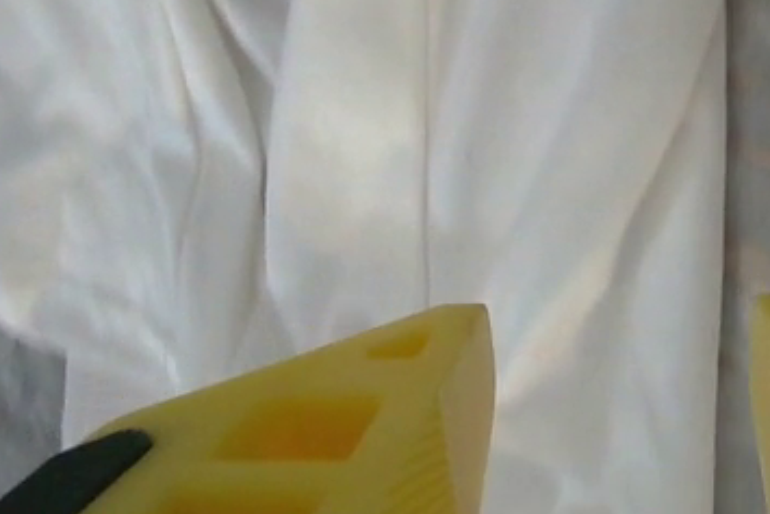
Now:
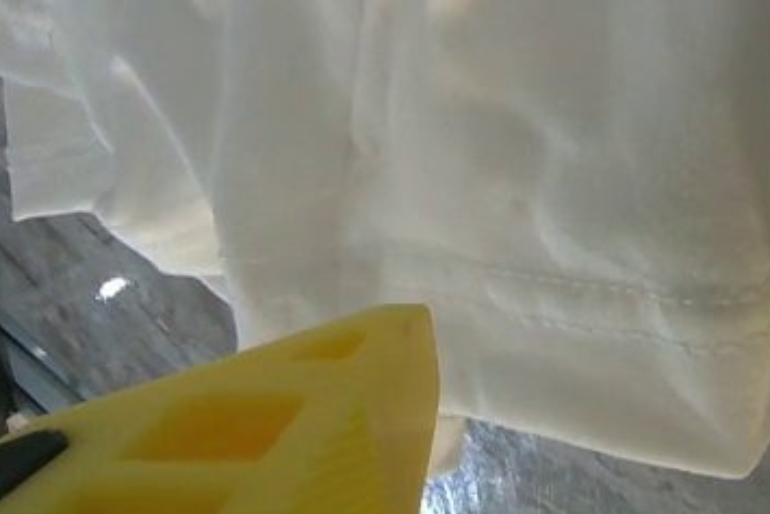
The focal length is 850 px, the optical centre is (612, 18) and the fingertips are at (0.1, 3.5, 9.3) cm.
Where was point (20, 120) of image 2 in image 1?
[78, 404]
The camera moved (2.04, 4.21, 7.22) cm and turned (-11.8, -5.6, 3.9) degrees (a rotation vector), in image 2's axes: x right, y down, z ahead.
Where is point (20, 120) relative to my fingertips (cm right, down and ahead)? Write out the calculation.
Match in image 1: (78, 404)
Lens distortion: small
With the camera's turn undone = (78, 404) rotated by (11.8, 5.6, -3.9) degrees = (237, 223)
Parallax in x = 237 − 20 = 217 px
Pixels from centre = 237 − 612 = -375 px
Depth = (focal length × move right − pixels from centre × move ahead) / parallax = (850 × 2.04 − (-375) × 7.22) / 217 = (1734 − (-2707.5)) / 217 = 4441.5 / 217 = 20.5 cm
Right of the camera ≈ -14.5 cm
Down from the camera ≈ 2.5 cm
Offset = (right, down, depth) − fingertips = (-14.5, 2.5, 20.5) − (0.1, 3.5, 9.3) = (-14.6, -1.0, 11.2) cm
If I closed now, would that point be between the fingertips? no
